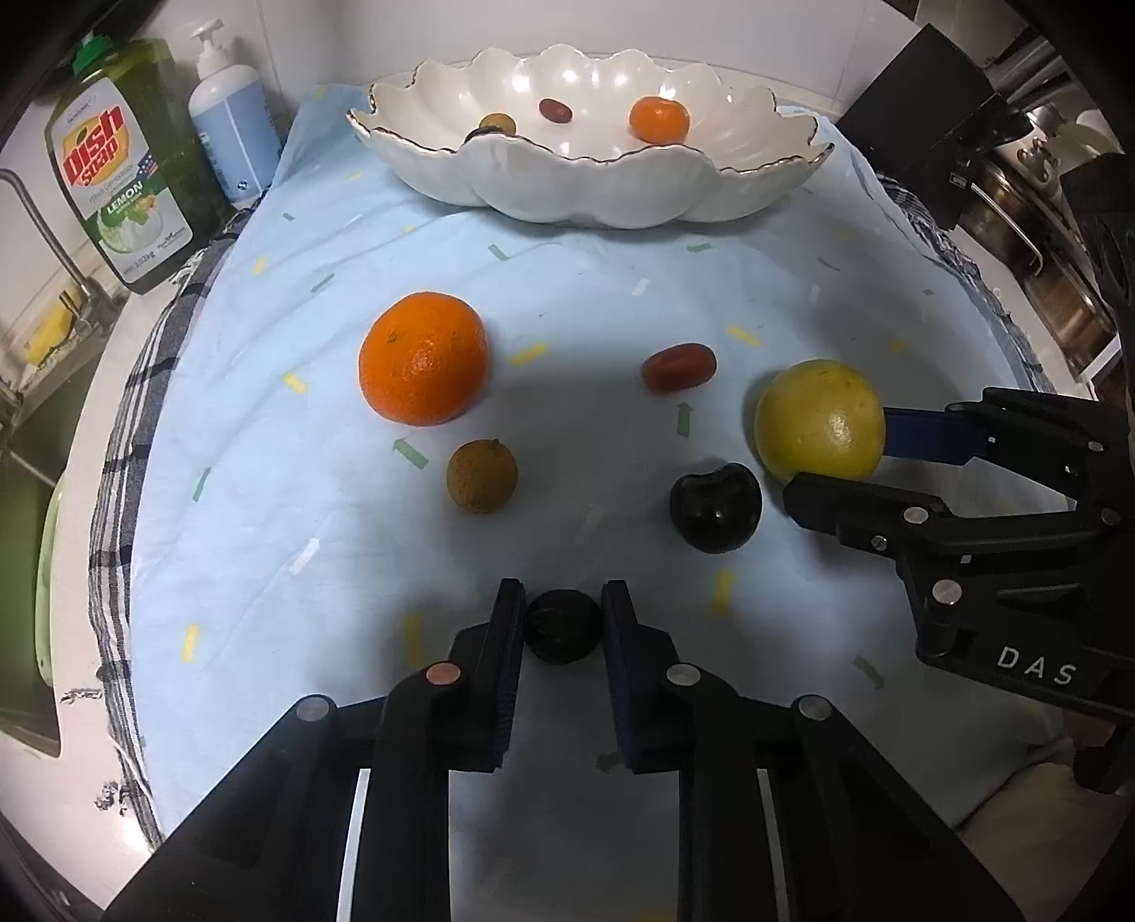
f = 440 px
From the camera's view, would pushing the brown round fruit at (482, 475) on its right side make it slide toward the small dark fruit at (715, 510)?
no

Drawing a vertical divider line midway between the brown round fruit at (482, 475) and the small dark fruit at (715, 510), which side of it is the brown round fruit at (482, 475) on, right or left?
left

